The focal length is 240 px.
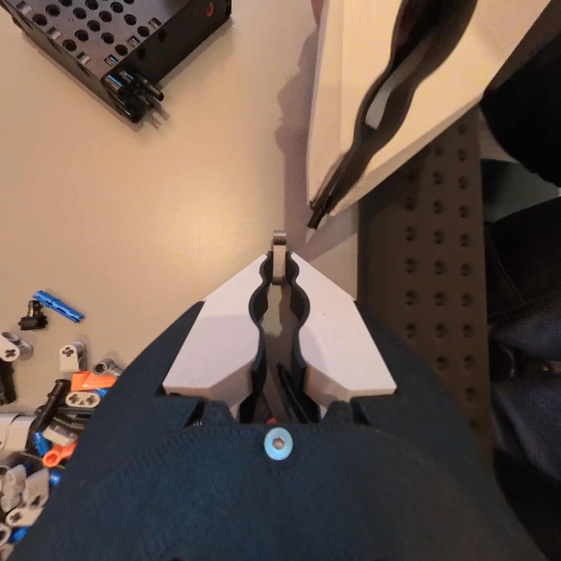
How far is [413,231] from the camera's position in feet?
0.525

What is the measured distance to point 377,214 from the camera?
0.527 feet

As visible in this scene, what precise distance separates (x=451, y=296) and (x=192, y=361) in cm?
17.3

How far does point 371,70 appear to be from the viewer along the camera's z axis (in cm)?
7.5

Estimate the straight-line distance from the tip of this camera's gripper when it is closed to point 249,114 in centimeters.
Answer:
10.0

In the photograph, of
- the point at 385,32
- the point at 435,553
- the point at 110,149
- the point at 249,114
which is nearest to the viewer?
the point at 435,553

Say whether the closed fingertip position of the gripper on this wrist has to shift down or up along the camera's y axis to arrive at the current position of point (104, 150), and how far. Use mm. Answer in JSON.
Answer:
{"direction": "up", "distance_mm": 61}

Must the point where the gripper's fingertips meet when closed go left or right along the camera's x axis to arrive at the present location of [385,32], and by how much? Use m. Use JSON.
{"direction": "right", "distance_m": 0.031}

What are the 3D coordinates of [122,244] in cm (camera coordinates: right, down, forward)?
(-9.2, -2.1, 13.8)

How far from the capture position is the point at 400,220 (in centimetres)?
15.8

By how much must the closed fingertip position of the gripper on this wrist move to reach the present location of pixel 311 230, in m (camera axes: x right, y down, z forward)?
(0.021, -0.019, 0.013)

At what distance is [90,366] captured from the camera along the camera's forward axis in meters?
0.130

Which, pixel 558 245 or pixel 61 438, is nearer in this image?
pixel 61 438

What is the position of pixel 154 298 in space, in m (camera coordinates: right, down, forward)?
(-0.075, 0.011, 0.139)

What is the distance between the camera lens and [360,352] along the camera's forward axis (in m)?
0.073

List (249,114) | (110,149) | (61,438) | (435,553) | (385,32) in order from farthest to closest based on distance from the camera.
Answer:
(249,114) > (110,149) > (61,438) > (385,32) > (435,553)

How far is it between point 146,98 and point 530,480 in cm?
33.8

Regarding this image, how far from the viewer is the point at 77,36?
0.119 m

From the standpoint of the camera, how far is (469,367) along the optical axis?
164 millimetres

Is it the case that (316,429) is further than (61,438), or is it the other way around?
(61,438)

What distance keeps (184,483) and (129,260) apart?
127 millimetres

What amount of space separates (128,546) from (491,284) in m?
0.247

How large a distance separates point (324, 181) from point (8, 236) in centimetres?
16.6

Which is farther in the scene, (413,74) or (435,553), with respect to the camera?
(413,74)

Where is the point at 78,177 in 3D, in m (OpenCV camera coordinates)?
(-0.116, -0.059, 0.135)

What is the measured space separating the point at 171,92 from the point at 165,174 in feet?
0.178

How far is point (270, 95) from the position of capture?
16.4 cm
